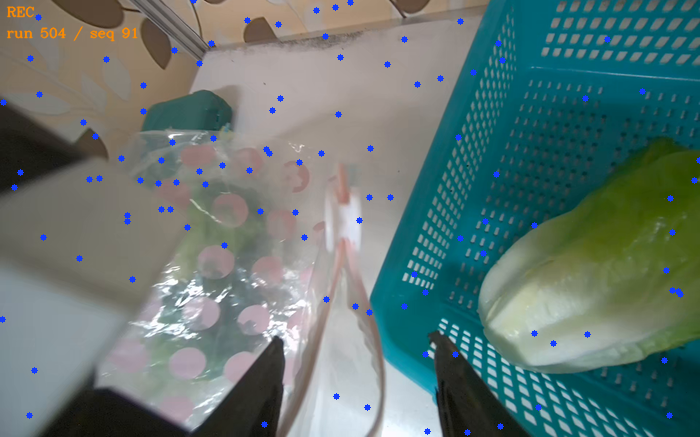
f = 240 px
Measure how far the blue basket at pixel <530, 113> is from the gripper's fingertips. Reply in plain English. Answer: Straight-line range from the fingertips to the blue basket at pixel <530, 113>: 30.3 centimeters.
